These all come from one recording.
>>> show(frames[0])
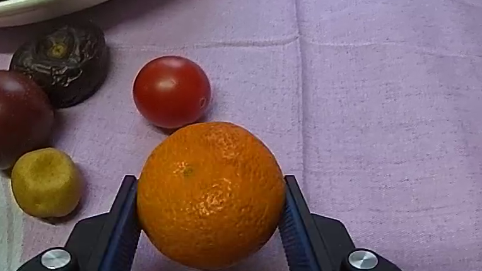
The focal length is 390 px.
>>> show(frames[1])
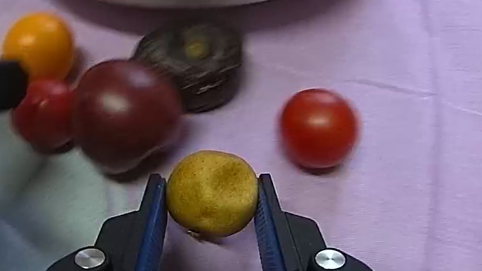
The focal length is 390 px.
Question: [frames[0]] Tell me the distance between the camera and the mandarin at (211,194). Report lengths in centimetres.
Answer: 9.5 cm.

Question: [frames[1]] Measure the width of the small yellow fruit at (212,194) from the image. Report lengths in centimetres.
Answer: 2.7 cm.

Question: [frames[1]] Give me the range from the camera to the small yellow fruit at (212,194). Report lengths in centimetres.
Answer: 10.7 cm.

